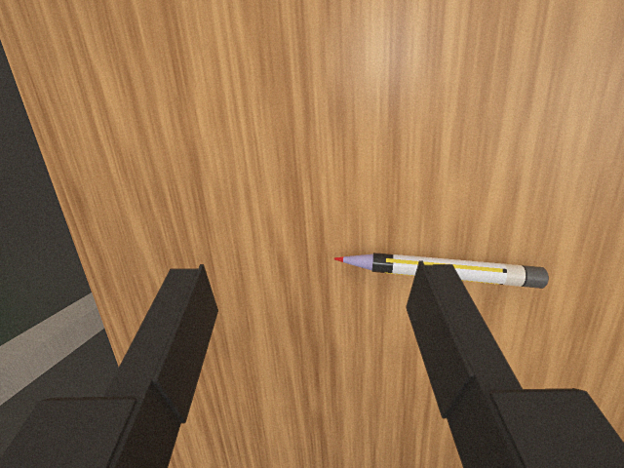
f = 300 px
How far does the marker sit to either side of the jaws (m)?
0.082 m to the right.
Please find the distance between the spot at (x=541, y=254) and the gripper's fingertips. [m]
0.139 m.
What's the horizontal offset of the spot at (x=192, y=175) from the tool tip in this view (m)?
0.074 m to the left.
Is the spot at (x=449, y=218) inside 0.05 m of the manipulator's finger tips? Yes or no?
No.
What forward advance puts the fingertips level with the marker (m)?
0.051 m.
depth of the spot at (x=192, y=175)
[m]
0.186 m.
